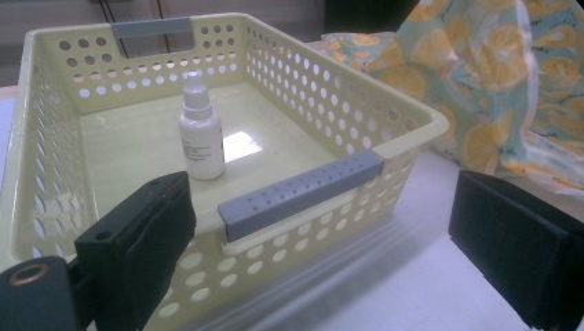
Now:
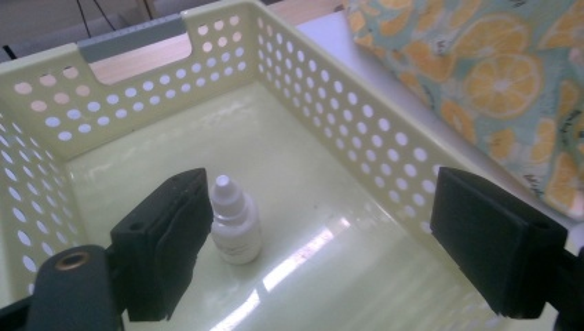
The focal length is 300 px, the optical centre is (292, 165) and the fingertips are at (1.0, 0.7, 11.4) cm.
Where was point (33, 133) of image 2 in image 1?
[62, 84]
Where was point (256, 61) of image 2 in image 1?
[245, 63]
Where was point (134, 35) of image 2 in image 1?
[154, 24]
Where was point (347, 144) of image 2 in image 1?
[313, 112]
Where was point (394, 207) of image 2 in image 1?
[336, 148]
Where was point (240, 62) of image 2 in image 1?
[232, 63]
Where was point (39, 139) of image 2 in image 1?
[64, 91]
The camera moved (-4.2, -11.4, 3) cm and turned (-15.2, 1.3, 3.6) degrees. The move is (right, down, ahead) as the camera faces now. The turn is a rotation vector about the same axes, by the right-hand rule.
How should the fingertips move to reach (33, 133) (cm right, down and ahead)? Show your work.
Match in image 1: (62, 84)
Lens distortion: small
With the camera's turn undone = (62, 84) rotated by (15.2, -1.3, -3.6) degrees = (16, 5)
Disparity in y = 5 − 133 = -128 px
Pixels from centre = 5 − 165 = -160 px
Depth = (focal length × move down − pixels from centre × move ahead) ÷ disparity = (300 × (-11.4) − (-160) × 3) ÷ (-128) = (-3420 − (-480)) ÷ (-128) = -2940 ÷ (-128) = 23.0 cm
Right of the camera ≈ -20.1 cm
Down from the camera ≈ -2.5 cm
Offset = (right, down, depth) − fingertips = (-20.1, -2.5, 23.0) − (1.0, 0.7, 11.4) = (-21.1, -3.2, 11.6) cm
Would closing now pinch that exact spot? no
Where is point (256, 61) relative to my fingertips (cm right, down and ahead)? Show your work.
Match in image 1: (245, 63)
Lens distortion: small
With the camera's turn undone = (245, 63) rotated by (15.2, -1.3, -3.6) degrees = (221, -34)
Disparity in y = -34 − 61 = -95 px
Pixels from centre = -34 − 165 = -199 px
Depth = (focal length × move down − pixels from centre × move ahead) ÷ disparity = (300 × (-11.4) − (-199) × 3) ÷ (-95) = (-3420 − (-597)) ÷ (-95) = -2823 ÷ (-95) = 29.7 cm
Right of the camera = (x − centre x) × depth ÷ focal length = (256 − 292) × 29.7 ÷ 300 = -3.6 cm
Down from the camera = (y − centre y) × depth ÷ focal length = (61 − 165) × 29.7 ÷ 300 = -10.3 cm
Offset = (right, down, depth) − fingertips = (-3.6, -10.3, 29.7) − (1.0, 0.7, 11.4) = (-4.6, -11.0, 18.3) cm
Would closing now pinch that exact spot? no
